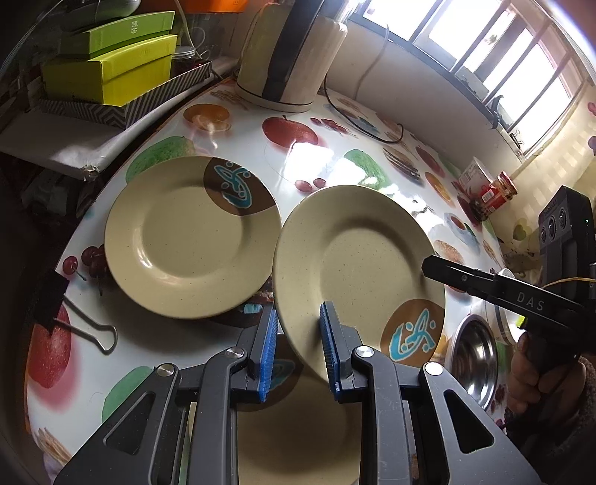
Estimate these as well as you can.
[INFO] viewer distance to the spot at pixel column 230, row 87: 31.6cm.
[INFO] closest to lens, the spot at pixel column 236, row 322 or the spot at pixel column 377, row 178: The spot at pixel column 236, row 322.
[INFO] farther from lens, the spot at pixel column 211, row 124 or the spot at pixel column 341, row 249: The spot at pixel column 211, row 124.
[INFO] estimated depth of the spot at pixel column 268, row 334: 9.2cm.
